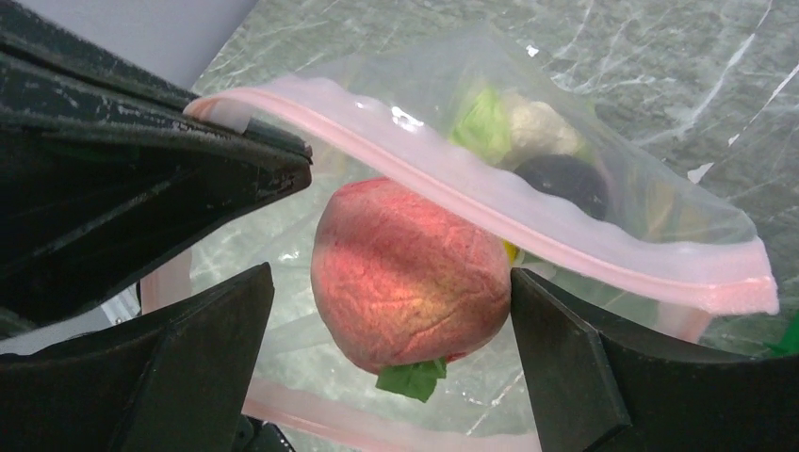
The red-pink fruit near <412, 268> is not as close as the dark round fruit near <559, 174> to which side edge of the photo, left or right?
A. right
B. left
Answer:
A.
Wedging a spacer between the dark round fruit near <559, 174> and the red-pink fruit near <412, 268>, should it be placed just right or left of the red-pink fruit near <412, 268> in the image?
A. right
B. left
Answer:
A.
